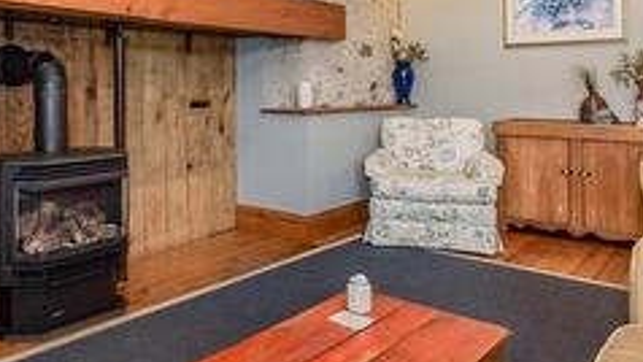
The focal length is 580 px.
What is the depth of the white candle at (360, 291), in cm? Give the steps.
Opposite edges: (359, 272), (359, 315)
Physical span ≈ 13.7 cm
Span in the image = 315 - 272 = 43 px
Distance = focal length × physical span / span in the image = 580 × 13.7 / 43 = 184.8 cm
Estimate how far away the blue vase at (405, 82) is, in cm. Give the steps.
Opposite edges: (403, 60), (403, 105)
Physical span ≈ 39.1 cm
Span in the image = 105 - 60 = 45 px
Distance = focal length × physical span / span in the image = 580 × 39.1 / 45 = 504.0 cm
